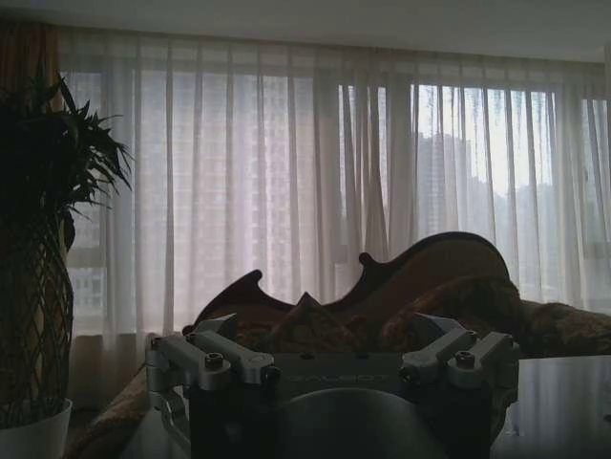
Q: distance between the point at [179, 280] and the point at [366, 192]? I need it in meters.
1.32 meters.
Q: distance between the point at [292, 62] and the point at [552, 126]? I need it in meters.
1.96 meters.
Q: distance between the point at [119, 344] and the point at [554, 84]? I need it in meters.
3.50 meters.
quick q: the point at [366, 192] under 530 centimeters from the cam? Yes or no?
Yes.
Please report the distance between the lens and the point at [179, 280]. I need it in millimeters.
2314 millimeters.
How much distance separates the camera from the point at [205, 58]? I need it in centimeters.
239 centimeters.
